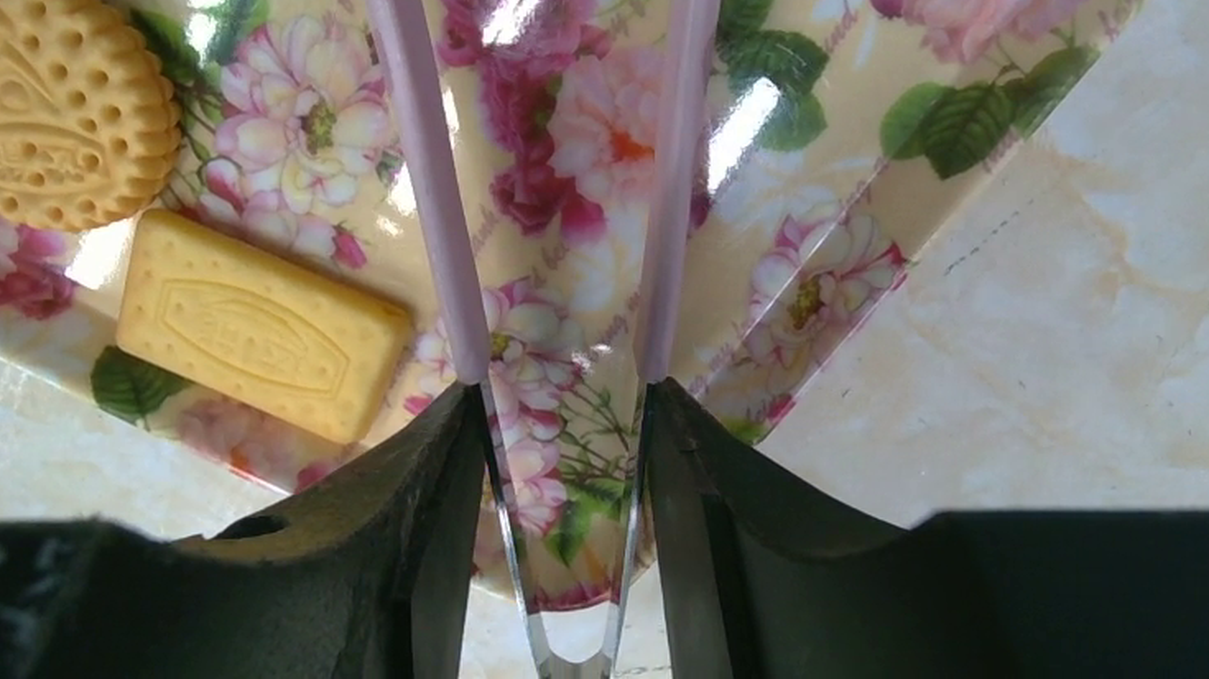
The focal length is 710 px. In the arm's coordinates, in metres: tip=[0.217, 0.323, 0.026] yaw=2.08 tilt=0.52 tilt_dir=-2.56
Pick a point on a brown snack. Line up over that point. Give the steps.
Brown snack: pixel (33, 91)
Where the gripper would land: (572, 371)
Gap right in the picture ~ -0.094 m
Gap up in the picture ~ 0.060 m
Picture right, in the arm's axes = (cos(yaw), sin(yaw)) = (cos(2.08), sin(2.08)) = (-0.487, 0.873)
Picture up, in the arm's axes = (-sin(yaw), cos(yaw)) = (-0.873, -0.487)
Move = gap right * picture right + gap up * picture up = -0.094 * (-0.487, 0.873) + 0.060 * (-0.873, -0.487) = (-0.007, -0.111) m
Target = tip + move = (0.217, 0.323) + (-0.007, -0.111) = (0.210, 0.212) m
Distance to move = sqrt((-0.007)**2 + (-0.111)**2) = 0.111 m
Already lined up (within 0.02 m)? 0.111 >= 0.02, so no
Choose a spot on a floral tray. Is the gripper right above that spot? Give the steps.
Floral tray: pixel (925, 9)
Where the gripper would land: (572, 371)
Gap right in the picture ~ 0.062 m
Gap up in the picture ~ 0.074 m
Picture right, in the arm's axes = (cos(yaw), sin(yaw)) = (cos(2.08), sin(2.08)) = (-0.487, 0.873)
Picture up, in the arm's axes = (-sin(yaw), cos(yaw)) = (-0.873, -0.487)
Move = gap right * picture right + gap up * picture up = 0.062 * (-0.487, 0.873) + 0.074 * (-0.873, -0.487) = (-0.095, 0.018) m
Target = tip + move = (0.217, 0.323) + (-0.095, 0.018) = (0.122, 0.341) m
Distance to move = sqrt((-0.095)**2 + 0.018**2) = 0.097 m
Lined up (within 0.02 m)? 0.097 >= 0.02, so no
